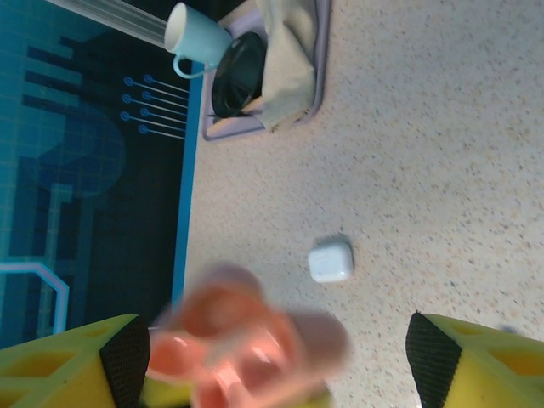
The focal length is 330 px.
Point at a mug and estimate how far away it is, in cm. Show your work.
Pixel: (193, 37)
Opposite edges: (165, 29), (218, 62)
Apparent size = √((218 − 165)² + (62 − 29)²) = 62 px
Real size ≈ 10.9 cm
Depth = focal length × real size ÷ apparent size = 330 × 10.9 ÷ 62 = 58.0 cm
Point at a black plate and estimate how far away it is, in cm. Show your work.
Pixel: (239, 76)
Opposite edges: (232, 115), (244, 33)
Apparent size = √((244 − 232)² + (115 − 33)²) = 83 px
Real size ≈ 14.4 cm
Depth = focal length × real size ÷ apparent size = 330 × 14.4 ÷ 83 = 57.3 cm
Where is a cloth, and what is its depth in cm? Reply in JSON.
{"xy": [290, 19], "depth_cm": 43.0}
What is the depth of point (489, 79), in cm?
29.5
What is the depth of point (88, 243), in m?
0.646
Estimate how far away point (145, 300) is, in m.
0.720
